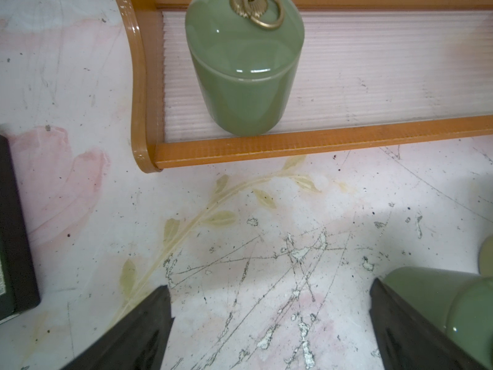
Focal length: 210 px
The approach-axis offset between the TCP and the sage green canister @ (244, 36) is 7.5 centimetres.
The TCP, moving up or down in the tool frame to center on the sage green canister @ (244, 36), needs to go 10.3 centimetres up.
The arm's lateral step to align the jaws with the sage green canister @ (244, 36) is 1.6 centimetres to the left.
